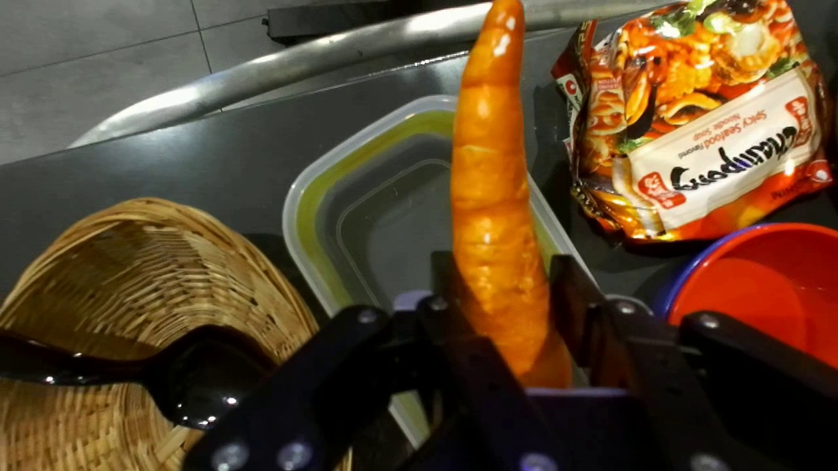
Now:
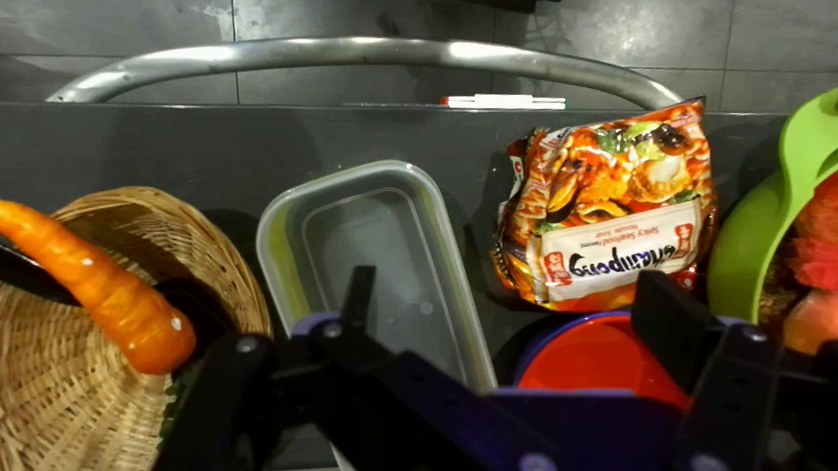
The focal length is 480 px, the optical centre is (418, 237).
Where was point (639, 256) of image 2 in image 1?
[756, 149]
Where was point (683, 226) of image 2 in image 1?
[795, 101]
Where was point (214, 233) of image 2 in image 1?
[227, 234]
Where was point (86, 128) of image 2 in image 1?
[67, 180]
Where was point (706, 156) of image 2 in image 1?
[788, 16]
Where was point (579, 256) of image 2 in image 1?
[681, 169]
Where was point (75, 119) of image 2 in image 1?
[52, 173]
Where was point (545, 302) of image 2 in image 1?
[661, 234]
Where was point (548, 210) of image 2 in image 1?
[627, 121]
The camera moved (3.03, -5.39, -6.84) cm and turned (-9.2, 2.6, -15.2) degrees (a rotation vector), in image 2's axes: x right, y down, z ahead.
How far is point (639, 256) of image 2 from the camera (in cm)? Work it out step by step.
Same point in image 1: (756, 149)
Lens distortion: small
Without the rotation = (756, 149) rotated by (9.2, -2.6, 15.2) degrees = (754, 162)
Disparity in x = 754 - 639 = 115 px
Pixels from centre = 754 - 418 = 336 px
Depth = (focal length × move right - pixels from centre × move ahead) / disparity = (480 × 3.03 - 336 × (-6.84)) / 115 = (1454.4 - (-2298.24)) / 115 = 3752.64 / 115 = 32.6 cm
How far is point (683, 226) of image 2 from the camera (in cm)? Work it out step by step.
Same point in image 1: (795, 101)
Lens distortion: small
Without the rotation = (795, 101) rotated by (9.2, -2.6, 15.2) degrees = (808, 125)
Disparity in x = 808 - 683 = 125 px
Pixels from centre = 808 - 418 = 390 px
Depth = (focal length × move right - pixels from centre × move ahead) / disparity = (480 × 3.03 - 390 × (-6.84)) / 125 = (1454.4 - (-2667.6)) / 125 = 4122 / 125 = 33.0 cm
